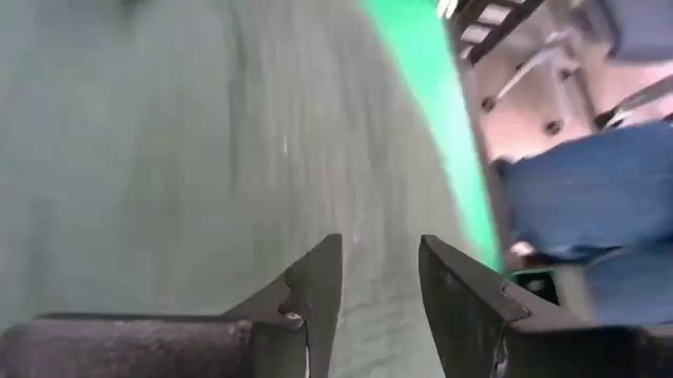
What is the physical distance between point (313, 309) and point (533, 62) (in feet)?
5.888

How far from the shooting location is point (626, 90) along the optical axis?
167.4cm

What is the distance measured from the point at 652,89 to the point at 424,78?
1.811 metres

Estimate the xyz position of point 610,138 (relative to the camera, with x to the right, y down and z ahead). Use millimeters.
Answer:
(472, -95, 587)

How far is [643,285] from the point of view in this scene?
50.5cm

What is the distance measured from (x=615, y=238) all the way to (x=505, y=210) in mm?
367

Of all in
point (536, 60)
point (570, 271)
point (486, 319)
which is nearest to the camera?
point (486, 319)

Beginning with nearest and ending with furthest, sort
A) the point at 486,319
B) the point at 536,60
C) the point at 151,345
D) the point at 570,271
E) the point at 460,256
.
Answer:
the point at 151,345, the point at 486,319, the point at 460,256, the point at 570,271, the point at 536,60

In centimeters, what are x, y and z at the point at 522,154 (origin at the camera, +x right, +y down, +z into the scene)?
(81.5, -16.9, 151.2)

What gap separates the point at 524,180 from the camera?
558 mm

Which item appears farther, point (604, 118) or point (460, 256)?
point (604, 118)

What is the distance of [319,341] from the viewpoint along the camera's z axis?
7.2cm

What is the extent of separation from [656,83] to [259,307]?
2.088m

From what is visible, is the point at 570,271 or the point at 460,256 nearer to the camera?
the point at 460,256

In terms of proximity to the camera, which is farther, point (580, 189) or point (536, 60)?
point (536, 60)

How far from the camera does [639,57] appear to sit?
1.148 metres

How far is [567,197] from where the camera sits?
53.8 centimetres

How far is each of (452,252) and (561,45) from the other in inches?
71.35

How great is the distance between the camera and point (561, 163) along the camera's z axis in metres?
0.559

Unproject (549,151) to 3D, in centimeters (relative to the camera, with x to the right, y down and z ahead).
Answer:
(36.6, -7.1, 58.8)

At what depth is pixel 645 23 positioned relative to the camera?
1120mm

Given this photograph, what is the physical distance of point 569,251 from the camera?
0.556 meters

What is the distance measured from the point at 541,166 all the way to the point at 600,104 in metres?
1.638
